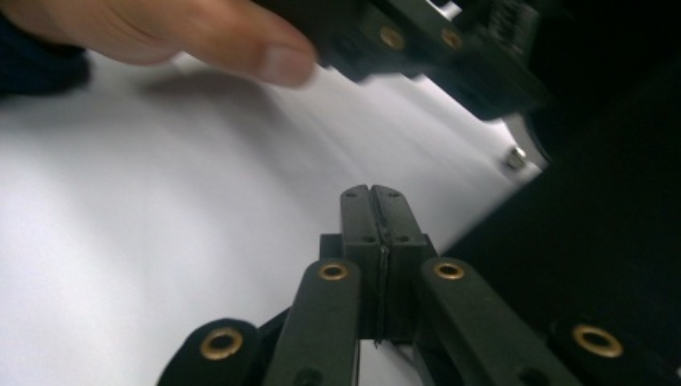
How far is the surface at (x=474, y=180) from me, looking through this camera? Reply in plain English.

The image puts the surface at (x=474, y=180) at a depth of 16.7 cm.

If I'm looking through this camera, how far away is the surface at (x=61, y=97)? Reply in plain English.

Measured from the camera, the surface at (x=61, y=97) is 16.9 cm away.

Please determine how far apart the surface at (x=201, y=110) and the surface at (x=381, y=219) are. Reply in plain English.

The distance of the surface at (x=201, y=110) from the surface at (x=381, y=219) is about 12.8 cm.

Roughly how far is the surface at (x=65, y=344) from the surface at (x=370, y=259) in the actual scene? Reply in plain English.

Measured in 3D, the distance from the surface at (x=65, y=344) to the surface at (x=370, y=259) is 10.4 cm.

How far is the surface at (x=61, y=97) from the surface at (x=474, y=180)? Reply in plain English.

Measured in 3D, the distance from the surface at (x=61, y=97) to the surface at (x=474, y=180) is 20.4 cm.

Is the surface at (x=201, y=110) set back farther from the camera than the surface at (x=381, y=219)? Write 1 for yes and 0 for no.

1

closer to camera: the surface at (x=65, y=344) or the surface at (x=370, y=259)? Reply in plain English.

Looking at the surface at (x=65, y=344) and the surface at (x=370, y=259), what sits nearer the lens is the surface at (x=370, y=259).

